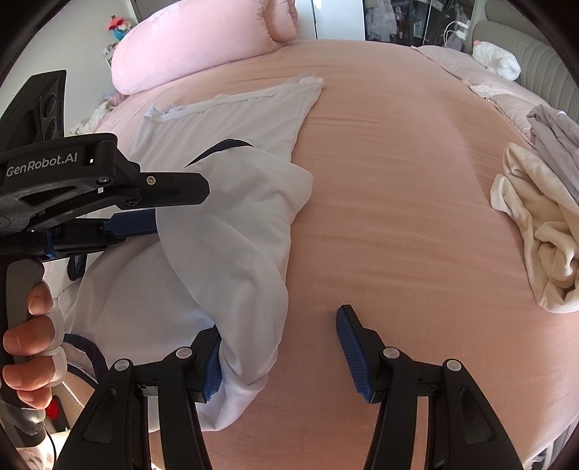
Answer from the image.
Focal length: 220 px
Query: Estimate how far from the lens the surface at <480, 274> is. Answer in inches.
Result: 4.6
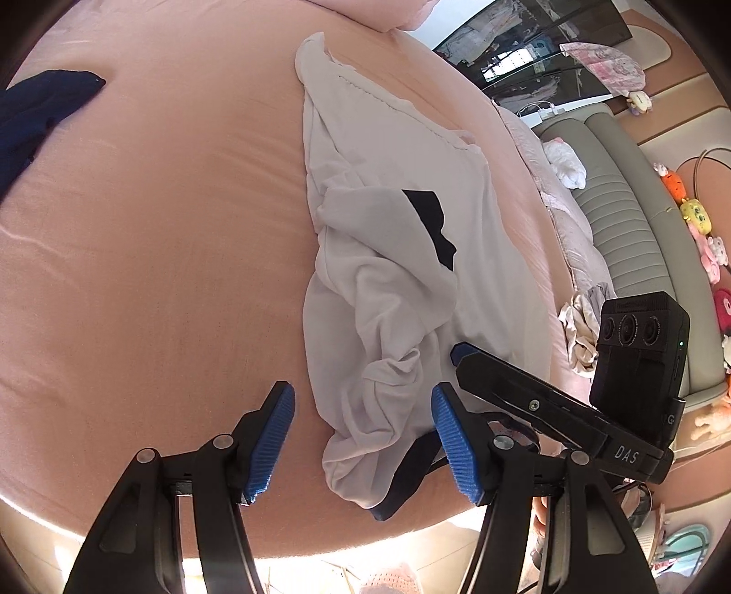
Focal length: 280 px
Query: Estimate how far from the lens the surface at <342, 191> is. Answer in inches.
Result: 5.6
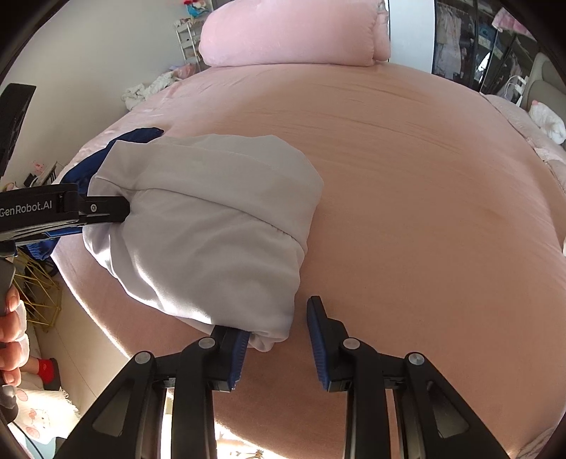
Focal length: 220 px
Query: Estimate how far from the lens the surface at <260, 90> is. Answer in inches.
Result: 16.4
